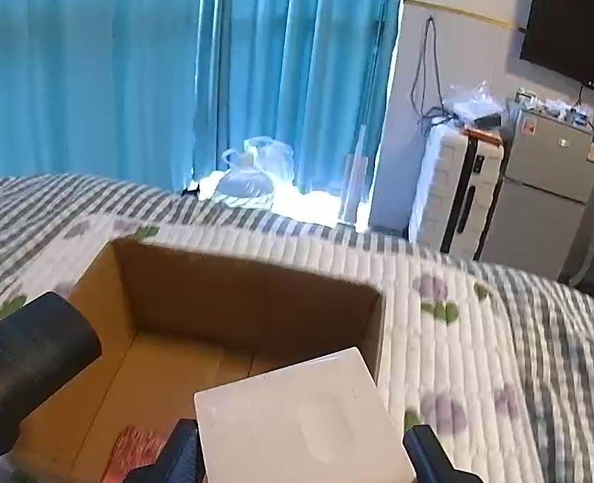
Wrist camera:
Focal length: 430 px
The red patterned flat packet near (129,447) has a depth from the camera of 29.1 centimeters.
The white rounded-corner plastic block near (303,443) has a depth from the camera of 9.6 centimeters.
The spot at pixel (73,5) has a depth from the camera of 110.7 centimeters.
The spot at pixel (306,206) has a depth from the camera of 228.0 centimeters.
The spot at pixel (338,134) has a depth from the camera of 217.0 centimeters.
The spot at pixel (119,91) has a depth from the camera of 148.5 centimeters.
